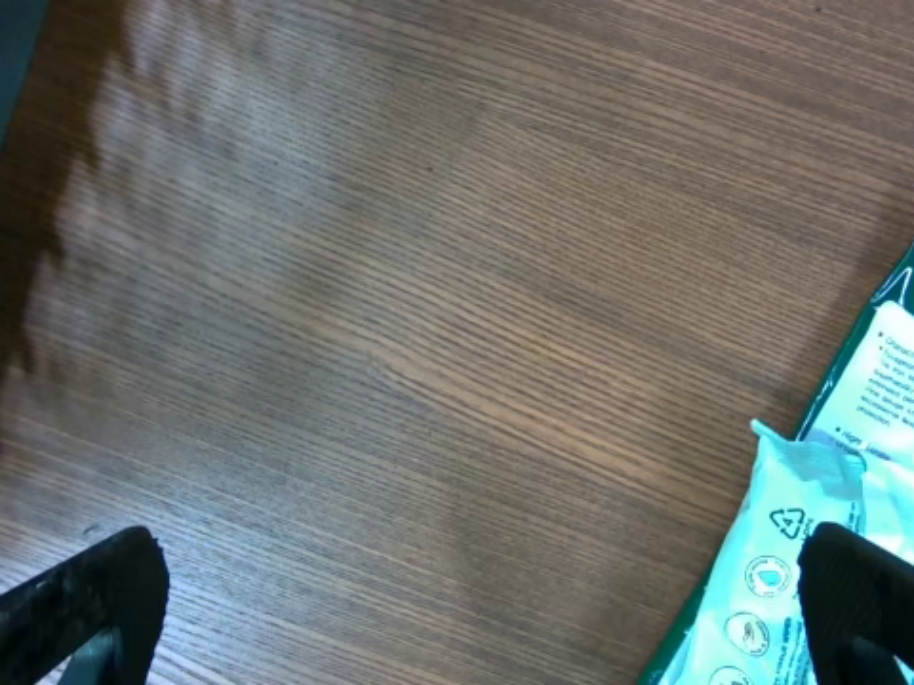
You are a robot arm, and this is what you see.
<question>Suppose a robot must pull the package at (821, 484), not push it, so it ends up further off-centre in the image. Which side of the package at (821, 484) should the gripper hold, right or left?
(A) left (B) right</question>
<answer>B</answer>
<question>Where should a robot be, right or left of the package at (821, 484), to pull it away from the side edge of the picture it's nearest?
(A) right (B) left</question>
<answer>B</answer>
